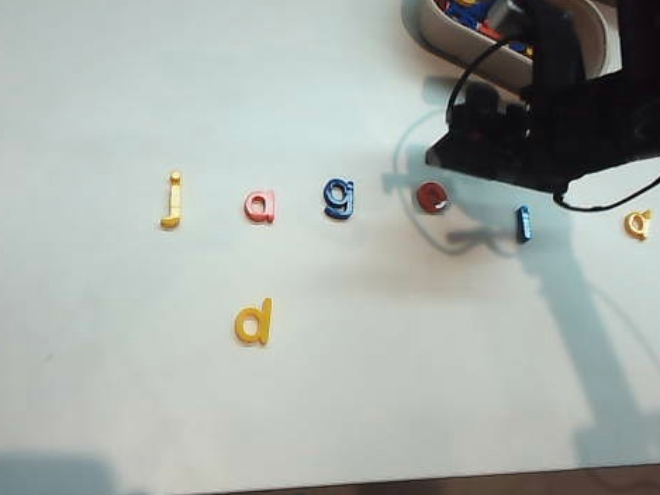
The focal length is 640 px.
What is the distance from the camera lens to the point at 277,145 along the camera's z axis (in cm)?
50.1

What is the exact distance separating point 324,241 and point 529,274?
0.582ft

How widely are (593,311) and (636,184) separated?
0.500 feet

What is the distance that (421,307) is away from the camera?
0.48 metres

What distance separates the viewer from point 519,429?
1.523ft

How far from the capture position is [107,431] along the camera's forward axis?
1.282ft

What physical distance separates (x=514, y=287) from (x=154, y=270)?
0.28 metres

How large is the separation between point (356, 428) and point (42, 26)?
14.36 inches

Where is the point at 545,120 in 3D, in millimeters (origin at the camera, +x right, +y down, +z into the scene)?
(140, -83, 410)

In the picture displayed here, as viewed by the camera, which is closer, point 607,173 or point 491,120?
point 491,120

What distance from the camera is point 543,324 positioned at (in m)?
0.51

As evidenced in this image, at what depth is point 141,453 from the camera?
1.282ft

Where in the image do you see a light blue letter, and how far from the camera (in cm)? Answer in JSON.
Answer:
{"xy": [524, 222], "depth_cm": 53.3}

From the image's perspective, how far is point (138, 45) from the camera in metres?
0.50

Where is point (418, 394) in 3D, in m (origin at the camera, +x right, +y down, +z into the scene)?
(0.064, 0.106, 0.452)

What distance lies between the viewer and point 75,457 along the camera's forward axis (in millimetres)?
381

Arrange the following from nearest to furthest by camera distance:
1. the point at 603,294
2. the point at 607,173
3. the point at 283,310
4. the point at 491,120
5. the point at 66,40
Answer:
the point at 491,120
the point at 283,310
the point at 66,40
the point at 603,294
the point at 607,173

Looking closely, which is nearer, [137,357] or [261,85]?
[137,357]

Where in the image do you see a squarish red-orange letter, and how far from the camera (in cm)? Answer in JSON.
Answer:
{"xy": [261, 207], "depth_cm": 47.2}

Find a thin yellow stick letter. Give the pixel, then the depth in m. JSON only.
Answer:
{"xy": [172, 200], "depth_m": 0.454}
